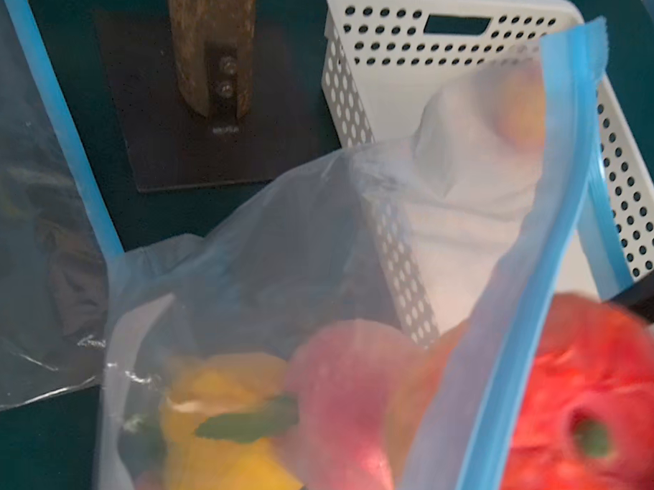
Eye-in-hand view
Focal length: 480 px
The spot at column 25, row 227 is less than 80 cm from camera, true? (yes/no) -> yes
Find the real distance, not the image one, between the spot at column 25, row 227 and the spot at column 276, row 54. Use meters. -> roughly 0.218 m
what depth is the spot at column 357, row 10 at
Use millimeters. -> roughly 399 mm
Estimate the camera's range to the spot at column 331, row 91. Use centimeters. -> roughly 41.1 cm
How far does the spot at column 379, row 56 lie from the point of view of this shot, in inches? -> roughly 17.5 in
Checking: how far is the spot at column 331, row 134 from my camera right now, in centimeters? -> roughly 42.3 cm
